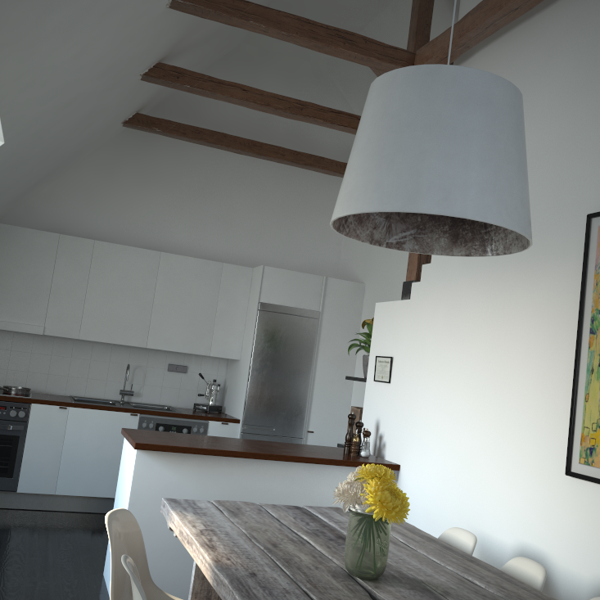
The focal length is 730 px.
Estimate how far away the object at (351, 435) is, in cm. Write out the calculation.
Edge pixels: (352, 412), (348, 455)
Physical size ≈ 29.6 cm
Apparent size = √((352 - 348)² + (455 - 412)²) = 43 px
Distance = focal length · physical size / apparent size = 730 · 29.6 / 43 = 502.5 cm
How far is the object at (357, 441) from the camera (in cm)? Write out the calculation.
Edge pixels: (359, 423), (354, 455)
Physical size ≈ 21.6 cm
Apparent size = √((359 - 354)² + (455 - 423)²) = 32 px
Distance = focal length · physical size / apparent size = 730 · 21.6 / 32 = 492.8 cm
